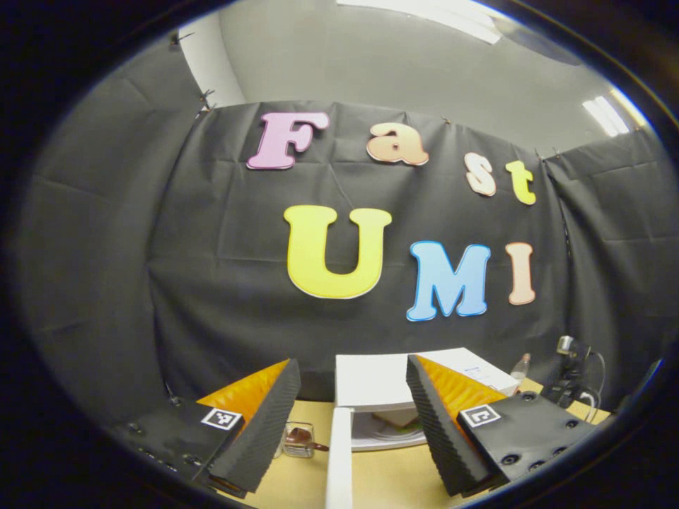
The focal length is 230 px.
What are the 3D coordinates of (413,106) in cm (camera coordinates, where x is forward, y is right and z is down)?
(181.1, 75.3, -178.8)

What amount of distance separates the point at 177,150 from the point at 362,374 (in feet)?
3.682

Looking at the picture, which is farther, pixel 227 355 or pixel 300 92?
pixel 300 92

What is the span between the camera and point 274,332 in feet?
2.135

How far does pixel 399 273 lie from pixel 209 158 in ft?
2.876

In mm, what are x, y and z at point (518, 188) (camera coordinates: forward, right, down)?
(820, 888, -384)

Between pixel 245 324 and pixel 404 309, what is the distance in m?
0.522

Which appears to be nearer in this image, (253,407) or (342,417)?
(253,407)

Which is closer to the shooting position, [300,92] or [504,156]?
[504,156]

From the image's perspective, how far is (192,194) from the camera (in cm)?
67.7

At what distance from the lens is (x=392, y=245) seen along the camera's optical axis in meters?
0.738

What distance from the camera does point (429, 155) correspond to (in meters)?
0.803

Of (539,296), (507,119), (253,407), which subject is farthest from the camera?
(507,119)

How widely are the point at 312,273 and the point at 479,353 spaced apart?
2.474 ft

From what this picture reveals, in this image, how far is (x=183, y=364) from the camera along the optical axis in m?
0.594

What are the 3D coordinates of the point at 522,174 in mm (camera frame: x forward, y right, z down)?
(839, 967, -498)

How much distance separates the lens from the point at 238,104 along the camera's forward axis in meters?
0.782

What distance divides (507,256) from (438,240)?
35.9 cm

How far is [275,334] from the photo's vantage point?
650 mm

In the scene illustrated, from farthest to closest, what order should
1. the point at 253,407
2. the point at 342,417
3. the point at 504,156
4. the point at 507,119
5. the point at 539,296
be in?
1. the point at 507,119
2. the point at 504,156
3. the point at 539,296
4. the point at 342,417
5. the point at 253,407

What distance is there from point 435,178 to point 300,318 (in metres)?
0.761

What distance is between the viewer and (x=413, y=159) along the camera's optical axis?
0.785 m

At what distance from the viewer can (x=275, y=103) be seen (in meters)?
0.801
